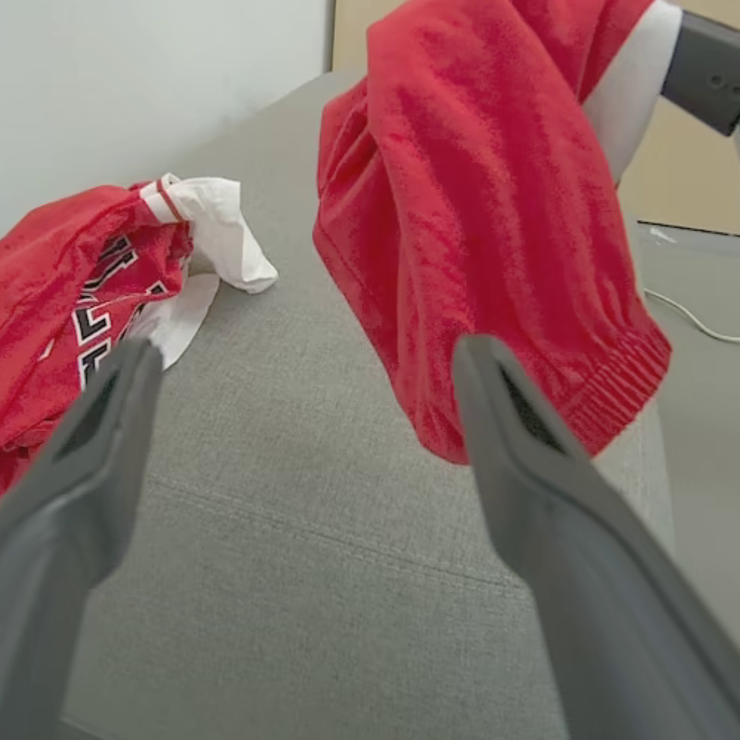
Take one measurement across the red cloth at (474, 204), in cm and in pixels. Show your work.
Physical size ≈ 8.8 cm
Endpoints: (319, 211), (616, 198)
Size in the image = √((616 - 319)² + (211 - 198)²) = 297 px
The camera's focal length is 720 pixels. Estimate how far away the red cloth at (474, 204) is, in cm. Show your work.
Depth = focal length × physical size / size in the image = 720 × 8.8 / 297 = 21.3 cm
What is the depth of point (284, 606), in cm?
39.2
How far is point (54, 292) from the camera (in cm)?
43.1
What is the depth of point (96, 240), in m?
0.43
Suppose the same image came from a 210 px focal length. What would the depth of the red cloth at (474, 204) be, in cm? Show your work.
Depth = focal length × physical size / size in the image = 210 × 8.8 / 297 = 6.2 cm
